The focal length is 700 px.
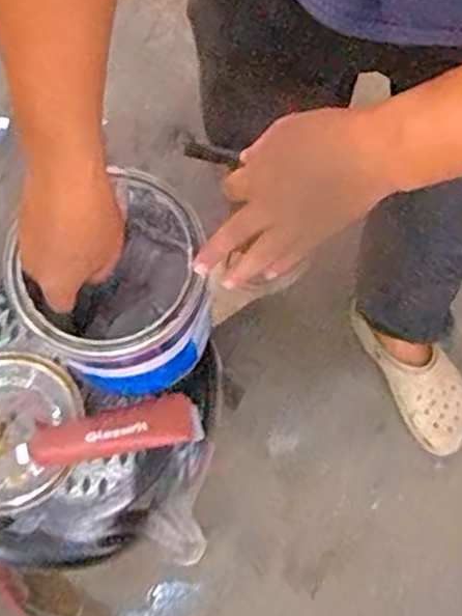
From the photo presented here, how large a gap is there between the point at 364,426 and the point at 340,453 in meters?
0.062

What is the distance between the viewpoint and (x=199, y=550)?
1150 mm

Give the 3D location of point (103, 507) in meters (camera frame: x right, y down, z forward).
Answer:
(-0.127, 0.195, 0.728)

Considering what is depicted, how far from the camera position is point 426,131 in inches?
16.14

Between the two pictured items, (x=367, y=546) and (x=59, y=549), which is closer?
(x=59, y=549)

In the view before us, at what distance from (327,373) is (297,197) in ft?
2.580

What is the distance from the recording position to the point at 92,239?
0.500 meters

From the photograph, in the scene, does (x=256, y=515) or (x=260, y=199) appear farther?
(x=256, y=515)

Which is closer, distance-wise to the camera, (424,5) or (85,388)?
(424,5)

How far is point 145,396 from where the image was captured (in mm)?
739

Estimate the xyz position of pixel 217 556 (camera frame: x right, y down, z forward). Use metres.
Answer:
(-0.022, 0.384, 1.160)

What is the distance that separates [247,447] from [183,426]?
489 mm

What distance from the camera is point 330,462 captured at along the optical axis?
1218 millimetres

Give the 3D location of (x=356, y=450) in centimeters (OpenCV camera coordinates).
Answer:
(21.3, 23.6, 122.6)

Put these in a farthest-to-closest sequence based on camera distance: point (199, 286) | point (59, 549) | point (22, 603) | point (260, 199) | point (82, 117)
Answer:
point (22, 603) > point (59, 549) > point (199, 286) > point (260, 199) > point (82, 117)

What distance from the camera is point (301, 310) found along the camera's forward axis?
1242 mm

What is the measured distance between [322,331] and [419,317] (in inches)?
9.95

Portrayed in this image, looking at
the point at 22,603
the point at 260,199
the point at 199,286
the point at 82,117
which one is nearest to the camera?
the point at 82,117

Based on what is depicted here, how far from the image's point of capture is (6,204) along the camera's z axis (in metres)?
1.290

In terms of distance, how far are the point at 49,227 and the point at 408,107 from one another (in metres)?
0.258

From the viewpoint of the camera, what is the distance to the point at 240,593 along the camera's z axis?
1150 mm

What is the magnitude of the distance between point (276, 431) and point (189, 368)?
499mm

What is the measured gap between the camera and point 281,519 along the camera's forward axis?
1.188 m
